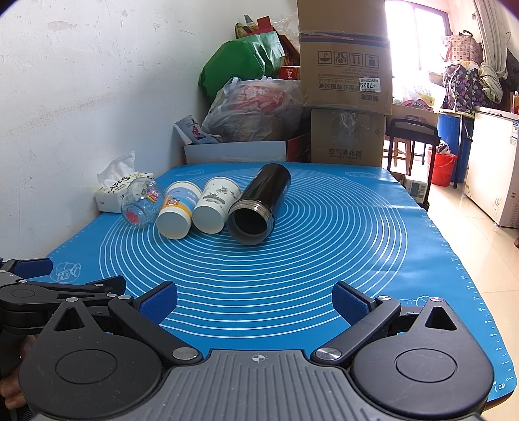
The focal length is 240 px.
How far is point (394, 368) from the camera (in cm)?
4.6
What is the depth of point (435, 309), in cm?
7.3
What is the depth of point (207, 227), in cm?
35.5
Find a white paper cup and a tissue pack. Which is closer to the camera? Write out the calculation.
White paper cup: at (222, 192), depth ~ 36.4 cm
Tissue pack: at (109, 198), depth ~ 44.3 cm
Comparison: 36.4 < 44.3
Closer to the camera: white paper cup
